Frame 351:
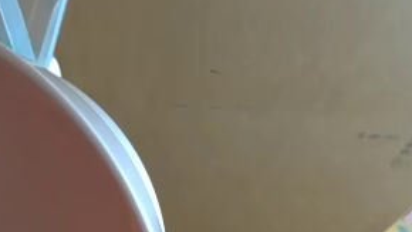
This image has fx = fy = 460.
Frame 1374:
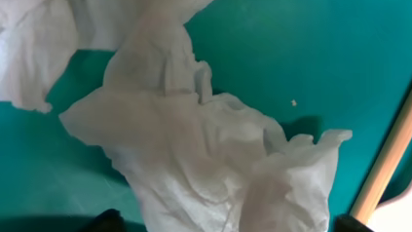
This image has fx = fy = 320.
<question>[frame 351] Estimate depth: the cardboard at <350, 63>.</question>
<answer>71.8 centimetres.</answer>
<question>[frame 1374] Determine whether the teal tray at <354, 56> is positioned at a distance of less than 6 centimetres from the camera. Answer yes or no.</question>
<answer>No.</answer>
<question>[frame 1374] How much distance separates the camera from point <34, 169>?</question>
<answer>10.6 centimetres.</answer>
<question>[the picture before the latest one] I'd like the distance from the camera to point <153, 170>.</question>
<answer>99.7 centimetres.</answer>
